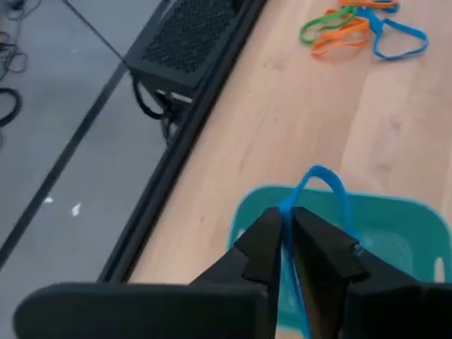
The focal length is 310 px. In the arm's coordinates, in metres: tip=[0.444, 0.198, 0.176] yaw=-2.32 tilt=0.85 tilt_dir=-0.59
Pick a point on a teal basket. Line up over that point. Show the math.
Teal basket: at (408, 236)
Going straight down, the gripper lands at: (308, 289)
Error right in the picture ≈ 0.085 m
Error up in the picture ≈ 0.037 m
Picture right, in the arm's axes = (cos(yaw), sin(yaw)) = (cos(-2.32), sin(-2.32)) = (-0.681, -0.732)
Picture up, in the arm's axes = (-sin(yaw), cos(yaw)) = (0.732, -0.681)
Move = error right × picture right + error up × picture up = 0.085 × (-0.681, -0.732) + 0.037 × (0.732, -0.681) = (-0.031, -0.087) m
New position = tip + move = (0.444, 0.198) + (-0.031, -0.087) = (0.413, 0.111) m
Length of the move = √((-0.031)² + (-0.087)²) = 0.092 m
Already lined up (within 0.02 m)? 0.092 ≥ 0.02, so no
